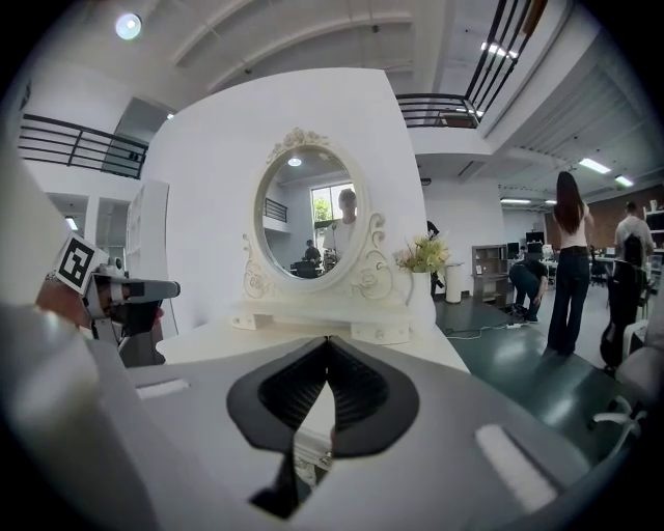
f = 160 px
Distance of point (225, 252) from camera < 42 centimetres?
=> no
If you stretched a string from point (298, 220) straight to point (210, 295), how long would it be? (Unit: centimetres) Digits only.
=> 69.9
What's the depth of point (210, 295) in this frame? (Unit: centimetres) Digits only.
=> 79.3
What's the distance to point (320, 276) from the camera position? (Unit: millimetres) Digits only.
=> 624
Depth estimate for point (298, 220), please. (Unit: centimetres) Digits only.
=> 66.6
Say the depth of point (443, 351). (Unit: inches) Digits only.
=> 13.2
